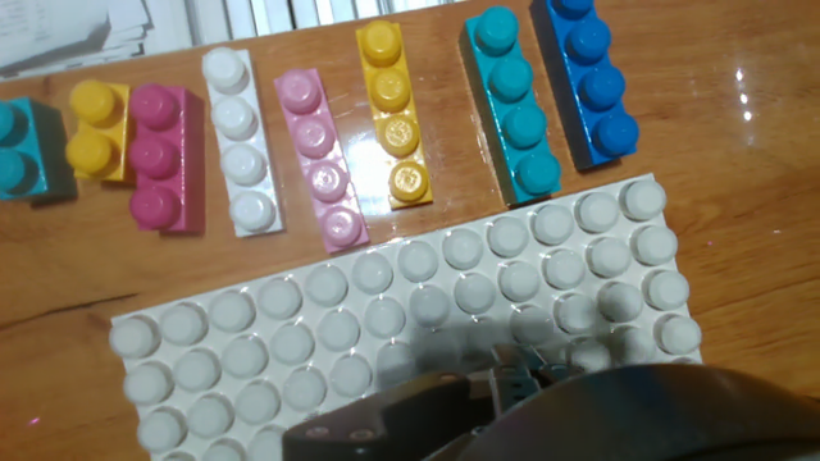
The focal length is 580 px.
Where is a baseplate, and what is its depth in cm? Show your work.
Pixel: (377, 315)
Endpoints: (137, 407), (675, 267)
Size in pixels = sqrt((675 - 137)**2 + (407 - 267)**2) = 556 px
True size ~ 37.6 cm
Depth = focal length * true size / size in pixels = 580 * 37.6 / 556 = 39.2 cm
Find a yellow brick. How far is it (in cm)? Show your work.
Pixel: (379, 40)
Endpoints: (373, 117), (416, 109)
Size in pixels = sqrt((416 - 373)**2 + (117 - 109)**2) = 44 px
True size ~ 3.0 cm
Depth = focal length * true size / size in pixels = 580 * 3.0 / 44 = 39.5 cm
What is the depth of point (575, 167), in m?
0.426
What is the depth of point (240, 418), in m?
0.381
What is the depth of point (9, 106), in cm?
35.9
